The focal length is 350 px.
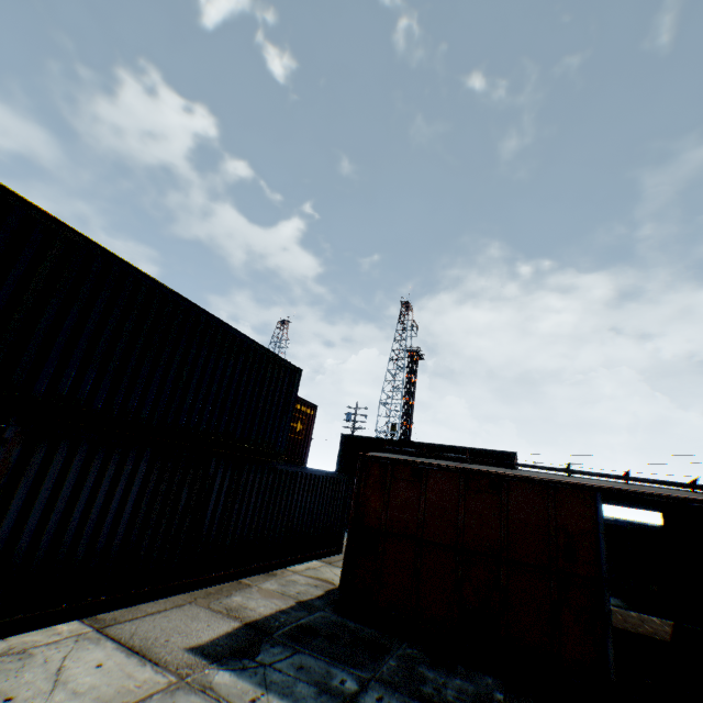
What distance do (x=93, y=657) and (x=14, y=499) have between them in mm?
2511

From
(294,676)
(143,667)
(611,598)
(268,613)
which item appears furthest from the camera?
(611,598)

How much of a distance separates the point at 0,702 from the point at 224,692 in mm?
2400

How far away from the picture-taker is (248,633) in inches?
250

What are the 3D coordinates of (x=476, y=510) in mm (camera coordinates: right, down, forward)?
(2692, 3427, 7590)

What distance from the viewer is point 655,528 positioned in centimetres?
1358

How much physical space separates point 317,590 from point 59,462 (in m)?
6.93

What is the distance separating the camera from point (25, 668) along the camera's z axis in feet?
14.6

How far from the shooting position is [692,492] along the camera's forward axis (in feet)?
23.3

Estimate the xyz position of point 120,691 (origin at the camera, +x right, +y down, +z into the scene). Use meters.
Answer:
(-2.85, 4.19, 4.33)

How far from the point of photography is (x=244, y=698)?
4.59m

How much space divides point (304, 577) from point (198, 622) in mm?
4389

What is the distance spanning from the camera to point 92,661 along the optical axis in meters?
4.81

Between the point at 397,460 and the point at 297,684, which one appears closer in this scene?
the point at 297,684

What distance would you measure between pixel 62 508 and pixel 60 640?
1.84m

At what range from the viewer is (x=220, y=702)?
14.5 feet

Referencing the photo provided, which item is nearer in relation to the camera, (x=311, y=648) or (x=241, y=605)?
(x=311, y=648)

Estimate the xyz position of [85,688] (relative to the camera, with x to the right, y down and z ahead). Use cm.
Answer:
(-325, 410, 429)

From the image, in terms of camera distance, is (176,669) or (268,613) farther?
(268,613)

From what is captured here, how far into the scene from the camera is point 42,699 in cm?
400

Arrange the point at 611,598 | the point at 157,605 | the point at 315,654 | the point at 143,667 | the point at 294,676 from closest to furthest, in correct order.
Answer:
the point at 143,667, the point at 294,676, the point at 315,654, the point at 157,605, the point at 611,598

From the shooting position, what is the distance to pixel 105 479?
6293 mm

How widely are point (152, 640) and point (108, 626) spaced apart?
864mm
